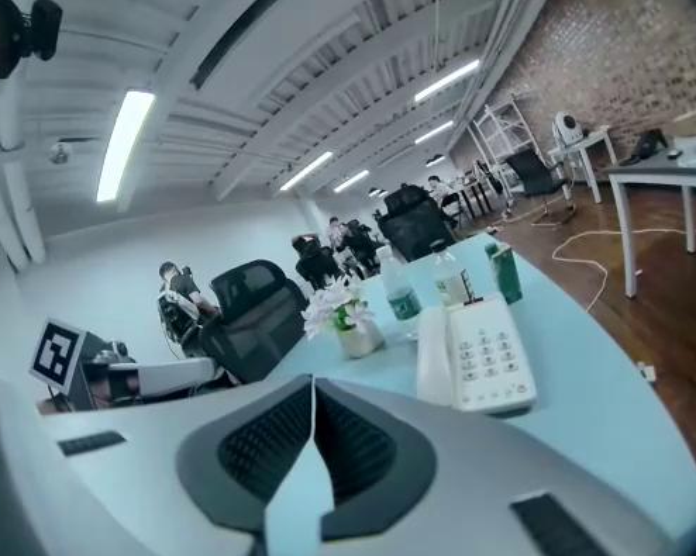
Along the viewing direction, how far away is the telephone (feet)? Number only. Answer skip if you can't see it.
1.0

